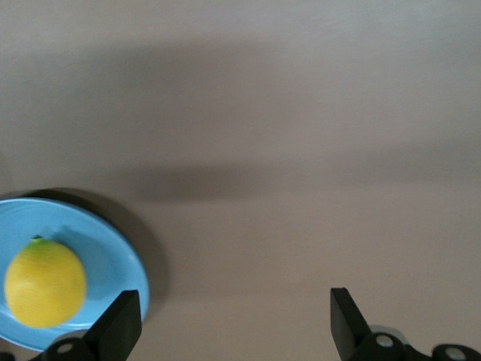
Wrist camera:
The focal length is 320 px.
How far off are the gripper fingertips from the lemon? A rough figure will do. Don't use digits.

Twenty-two centimetres

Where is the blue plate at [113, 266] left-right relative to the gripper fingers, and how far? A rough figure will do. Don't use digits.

Fourteen centimetres left

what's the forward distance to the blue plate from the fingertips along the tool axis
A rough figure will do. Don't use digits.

Seventeen centimetres

